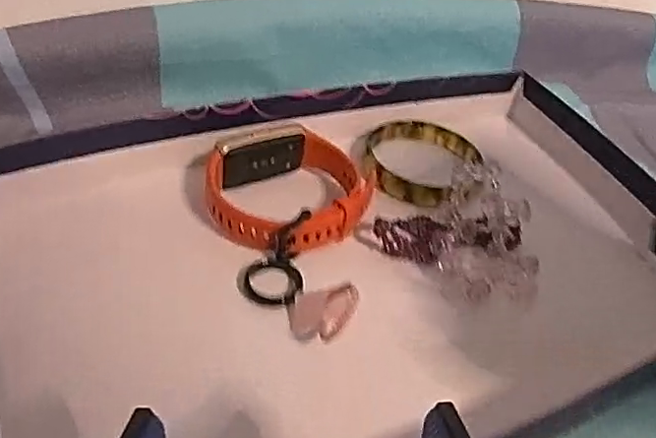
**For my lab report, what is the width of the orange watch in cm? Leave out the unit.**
6.8

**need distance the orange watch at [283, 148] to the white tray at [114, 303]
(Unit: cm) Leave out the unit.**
10.4

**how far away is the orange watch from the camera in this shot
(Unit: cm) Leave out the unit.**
26.6

